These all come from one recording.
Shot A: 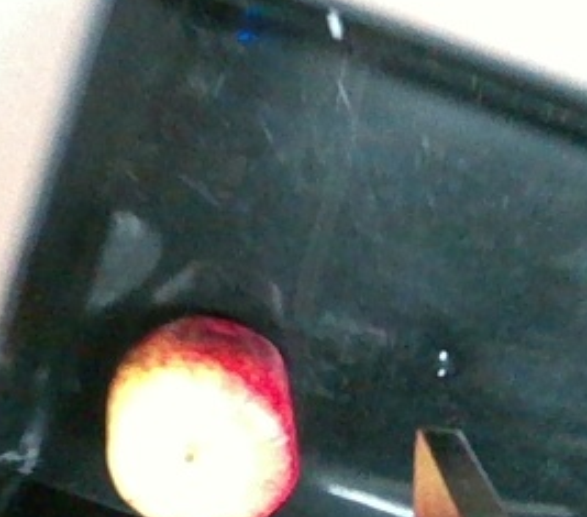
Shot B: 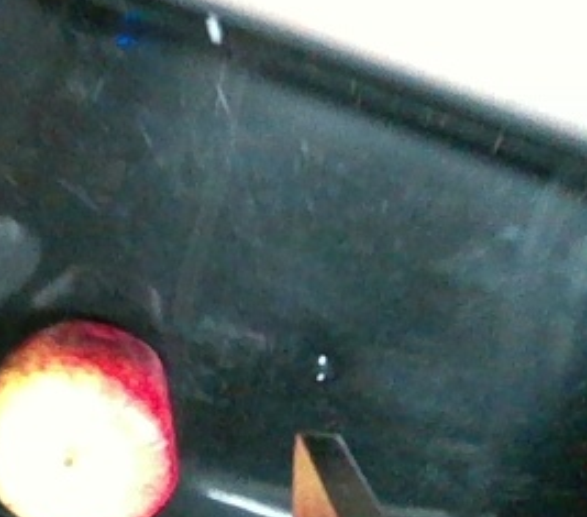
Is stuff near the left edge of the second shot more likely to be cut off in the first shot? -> no
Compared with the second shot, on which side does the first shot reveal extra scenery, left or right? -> left
